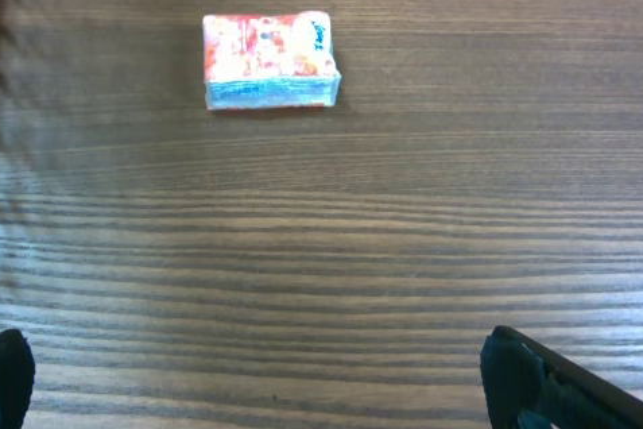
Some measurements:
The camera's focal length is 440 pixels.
> I'm the arm. In my wrist camera, how far is the colourful snack packet above or below where I'm pointing in centimetres? Digits only. Use signs: + is down.
-3.8
